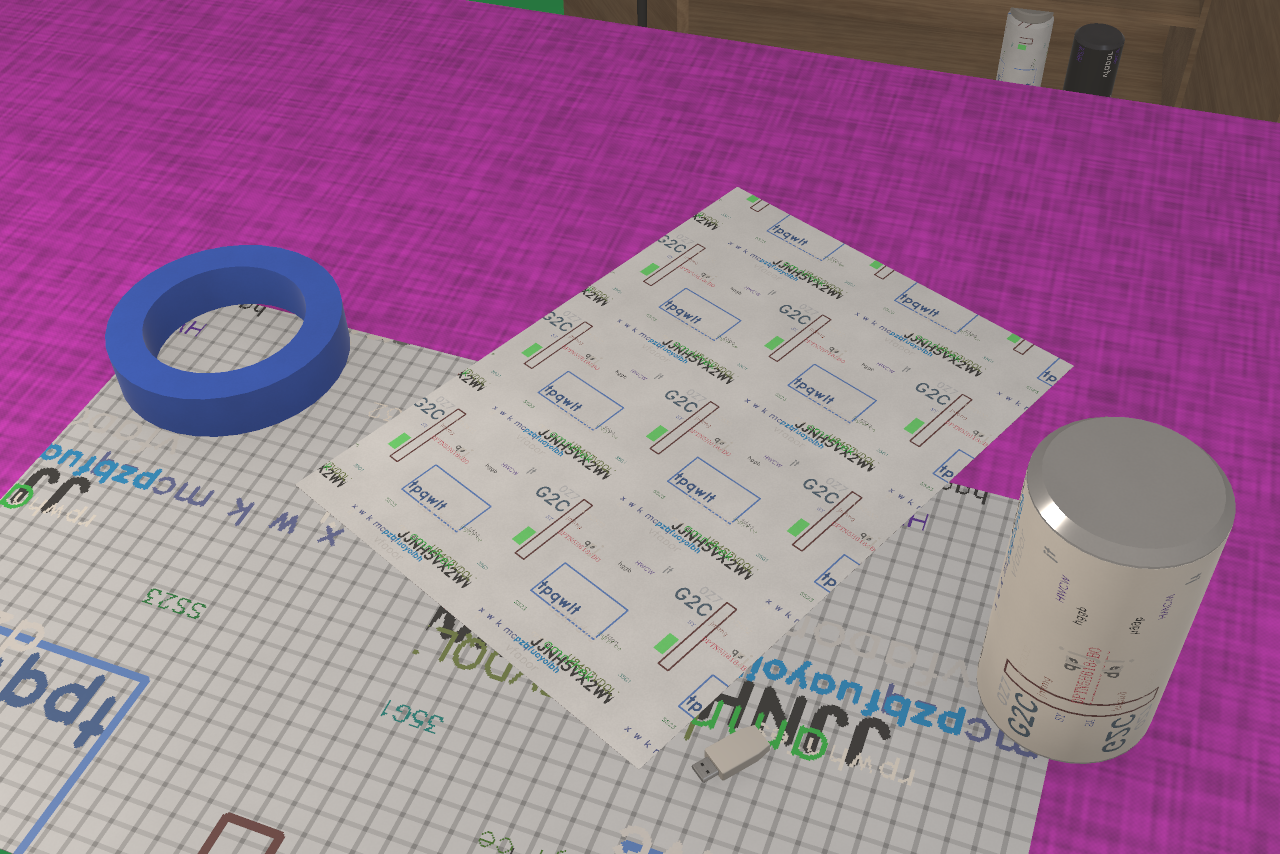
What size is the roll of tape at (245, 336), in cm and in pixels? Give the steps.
Real span ≈ 10.7 cm
Opposite edges: (112, 365), (344, 316)
Apparent span = √((344 - 112)² + (365 - 316)²) = 237 px
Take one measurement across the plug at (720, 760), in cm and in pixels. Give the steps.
Real span ≈ 2.9 cm
Opposite edges: (697, 774), (763, 736)
Apparent span = √((763 - 697)² + (774 - 736)²) = 76 px
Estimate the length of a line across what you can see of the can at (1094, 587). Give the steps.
Real span ≈ 6.4 cm
Opposite edges: (1006, 551), (1189, 627)
Apparent span = √((1189 - 1006)² + (627 - 551)²) = 198 px
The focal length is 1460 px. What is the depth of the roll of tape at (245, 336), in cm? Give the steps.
Depth = focal length × real span / apparent span = 1460 × 10.7 / 237 = 65.9 cm
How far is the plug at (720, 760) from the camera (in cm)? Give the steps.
Depth = focal length × real span / apparent span = 1460 × 2.9 / 76 = 55.7 cm
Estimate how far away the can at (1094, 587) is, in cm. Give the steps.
Depth = focal length × real span / apparent span = 1460 × 6.4 / 198 = 47.2 cm
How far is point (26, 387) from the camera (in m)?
0.69
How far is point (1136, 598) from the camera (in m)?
0.47
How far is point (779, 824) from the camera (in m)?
0.53
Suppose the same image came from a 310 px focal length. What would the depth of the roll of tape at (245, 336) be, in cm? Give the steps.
Depth = focal length × real span / apparent span = 310 × 10.7 / 237 = 14.0 cm
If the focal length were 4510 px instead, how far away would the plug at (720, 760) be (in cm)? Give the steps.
Depth = focal length × real span / apparent span = 4510 × 2.9 / 76 = 172.1 cm
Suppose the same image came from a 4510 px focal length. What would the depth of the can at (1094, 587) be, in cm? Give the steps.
Depth = focal length × real span / apparent span = 4510 × 6.4 / 198 = 145.8 cm
